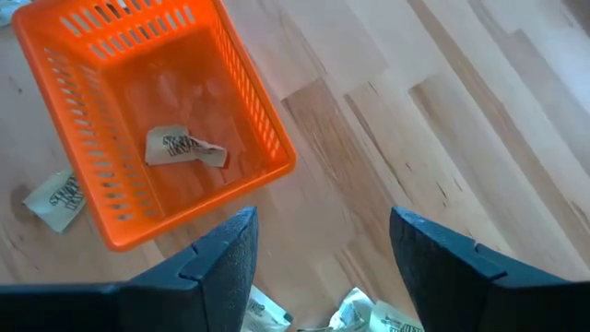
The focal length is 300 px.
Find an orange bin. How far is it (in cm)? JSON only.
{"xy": [140, 63], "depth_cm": 22.8}
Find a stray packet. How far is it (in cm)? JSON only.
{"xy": [171, 146], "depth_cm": 21.6}
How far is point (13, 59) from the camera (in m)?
0.226
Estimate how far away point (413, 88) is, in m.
0.238
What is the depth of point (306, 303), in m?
0.216
